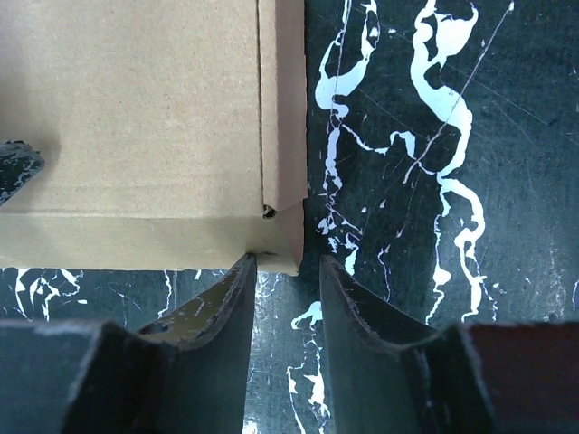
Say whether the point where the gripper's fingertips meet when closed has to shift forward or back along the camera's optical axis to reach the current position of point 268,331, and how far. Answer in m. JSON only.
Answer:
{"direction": "forward", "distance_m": 0.024}

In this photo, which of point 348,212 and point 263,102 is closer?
point 263,102

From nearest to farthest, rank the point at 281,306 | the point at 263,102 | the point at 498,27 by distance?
1. the point at 263,102
2. the point at 498,27
3. the point at 281,306

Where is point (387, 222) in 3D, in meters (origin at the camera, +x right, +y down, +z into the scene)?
(0.041, 0.001, 0.153)

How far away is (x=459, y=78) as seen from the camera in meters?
0.140

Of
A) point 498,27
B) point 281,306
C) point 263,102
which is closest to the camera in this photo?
point 263,102

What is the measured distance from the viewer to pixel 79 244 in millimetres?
154

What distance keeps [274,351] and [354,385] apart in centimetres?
10.5

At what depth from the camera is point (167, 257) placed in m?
0.157

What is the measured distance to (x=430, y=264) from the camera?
151mm

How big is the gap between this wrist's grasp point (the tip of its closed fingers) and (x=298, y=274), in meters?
0.018

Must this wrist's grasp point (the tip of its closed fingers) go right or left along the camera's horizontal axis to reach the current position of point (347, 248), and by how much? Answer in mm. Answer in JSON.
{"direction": "right", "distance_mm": 26}

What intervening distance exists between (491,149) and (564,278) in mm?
59

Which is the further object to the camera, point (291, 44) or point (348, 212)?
point (348, 212)

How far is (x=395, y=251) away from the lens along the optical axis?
154 mm

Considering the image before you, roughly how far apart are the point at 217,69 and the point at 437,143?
9.1 centimetres

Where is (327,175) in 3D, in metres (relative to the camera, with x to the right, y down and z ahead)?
(0.015, -0.020, 0.157)

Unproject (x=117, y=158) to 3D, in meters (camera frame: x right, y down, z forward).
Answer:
(-0.062, -0.022, 0.123)

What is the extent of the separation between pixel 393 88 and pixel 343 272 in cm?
8.1

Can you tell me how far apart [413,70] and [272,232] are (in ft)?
0.291

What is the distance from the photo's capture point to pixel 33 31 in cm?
12.4

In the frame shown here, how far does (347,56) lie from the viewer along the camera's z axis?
5.89 inches

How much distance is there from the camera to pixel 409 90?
145 millimetres

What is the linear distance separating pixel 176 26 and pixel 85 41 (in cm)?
3.5

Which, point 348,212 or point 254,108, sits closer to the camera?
point 254,108

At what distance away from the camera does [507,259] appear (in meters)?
0.144

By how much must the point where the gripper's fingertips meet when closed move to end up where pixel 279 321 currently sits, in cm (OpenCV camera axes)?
(-0.5, 2.9, 2.2)
